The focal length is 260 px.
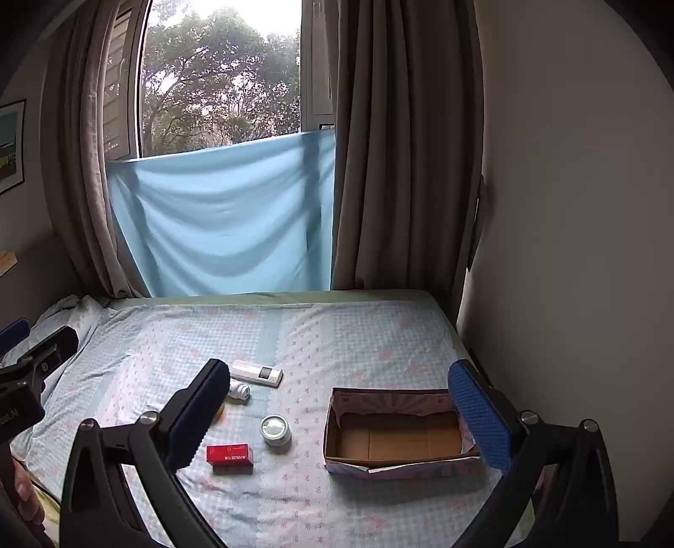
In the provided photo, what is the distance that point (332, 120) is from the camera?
0.91 m

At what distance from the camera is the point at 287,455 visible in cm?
49.6

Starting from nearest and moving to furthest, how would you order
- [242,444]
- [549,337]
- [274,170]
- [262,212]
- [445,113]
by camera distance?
[242,444]
[549,337]
[445,113]
[274,170]
[262,212]

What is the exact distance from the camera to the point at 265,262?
1.22 meters

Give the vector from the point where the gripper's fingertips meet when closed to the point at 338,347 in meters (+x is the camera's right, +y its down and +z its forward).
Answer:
(0.001, 0.147, 0.657)

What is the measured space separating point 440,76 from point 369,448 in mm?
1161

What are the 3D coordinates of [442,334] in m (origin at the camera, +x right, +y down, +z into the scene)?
(0.353, 0.154, 0.810)

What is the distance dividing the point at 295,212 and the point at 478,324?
0.91 meters

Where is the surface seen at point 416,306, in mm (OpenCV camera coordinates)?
(295, 68, 935)

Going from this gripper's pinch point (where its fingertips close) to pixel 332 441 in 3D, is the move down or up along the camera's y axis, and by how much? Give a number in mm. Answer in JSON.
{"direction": "down", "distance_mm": 289}

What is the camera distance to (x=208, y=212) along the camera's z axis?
106.3cm

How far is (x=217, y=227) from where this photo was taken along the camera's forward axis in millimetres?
1106

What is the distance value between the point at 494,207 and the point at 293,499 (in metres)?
1.04

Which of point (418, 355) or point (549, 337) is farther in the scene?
point (418, 355)

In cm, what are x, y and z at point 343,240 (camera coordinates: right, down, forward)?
(2.4, -18.3, 97.7)

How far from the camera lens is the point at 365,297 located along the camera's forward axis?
1.00m

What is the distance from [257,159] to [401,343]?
920 mm

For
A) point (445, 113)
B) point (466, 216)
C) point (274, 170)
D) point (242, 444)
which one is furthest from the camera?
point (274, 170)

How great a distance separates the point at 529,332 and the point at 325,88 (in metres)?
1.16

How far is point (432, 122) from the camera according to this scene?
73.9 centimetres

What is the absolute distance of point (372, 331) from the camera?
841mm

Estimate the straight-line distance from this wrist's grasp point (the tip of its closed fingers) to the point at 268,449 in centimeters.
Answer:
53.1

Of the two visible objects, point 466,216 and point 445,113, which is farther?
point 466,216

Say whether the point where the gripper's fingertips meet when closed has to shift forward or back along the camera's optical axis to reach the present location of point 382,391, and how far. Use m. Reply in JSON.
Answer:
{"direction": "forward", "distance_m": 0.407}

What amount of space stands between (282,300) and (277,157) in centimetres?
59.8

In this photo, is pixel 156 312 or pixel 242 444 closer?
pixel 242 444

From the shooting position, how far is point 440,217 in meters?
0.93
